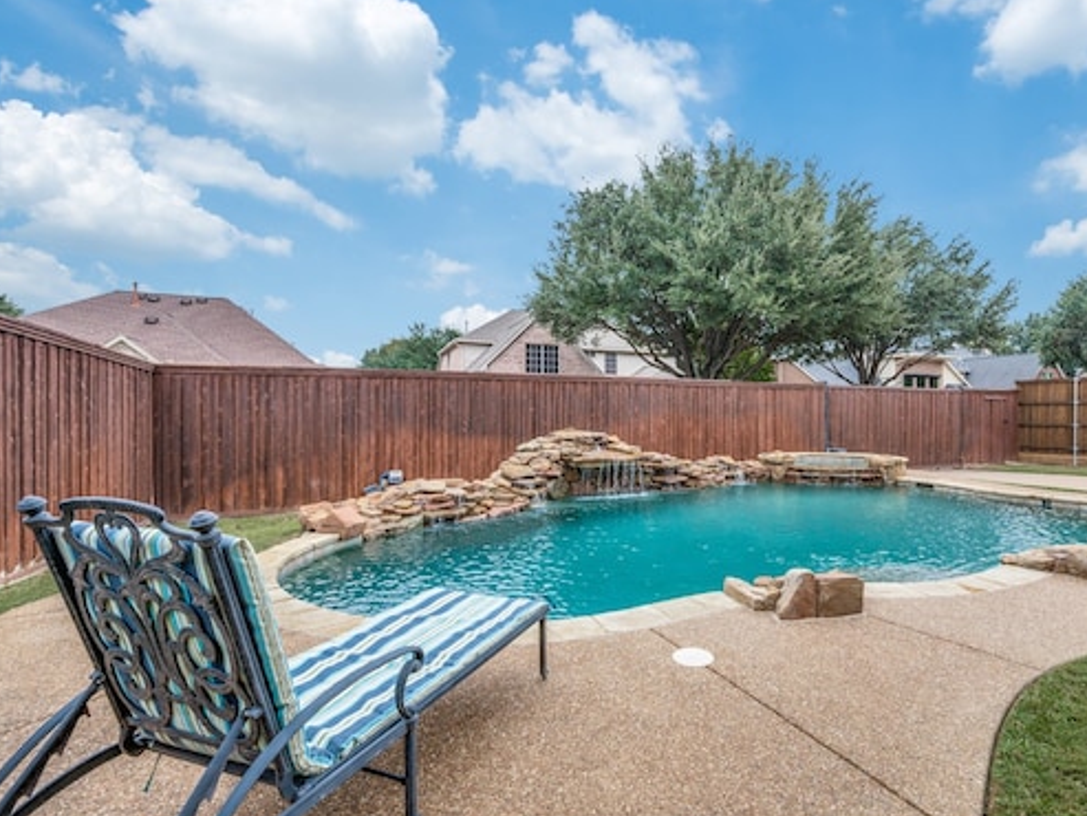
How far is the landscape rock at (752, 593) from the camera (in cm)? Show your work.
Edge pixels: (722, 591), (782, 595)
Actual size: about 37.3 cm
Size in the image = sqrt((782 - 722)^2 + (595 - 591)^2) = 60 px
Focal length: about 600 px
Distance from the camera = focal length * actual size / size in the image = 600 * 37.3 / 60 = 373.0 cm
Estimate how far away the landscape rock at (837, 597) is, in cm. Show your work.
Edge pixels: (816, 594), (864, 594)
Actual size: about 28.1 cm
Size in the image = 864 - 816 = 48 px
Distance from the camera = focal length * actual size / size in the image = 600 * 28.1 / 48 = 351.2 cm
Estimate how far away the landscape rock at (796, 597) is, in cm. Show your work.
Edge pixels: (796, 568), (796, 620)
Actual size: about 30.1 cm
Size in the image = 620 - 568 = 52 px
Distance from the camera = focal length * actual size / size in the image = 600 * 30.1 / 52 = 347.3 cm
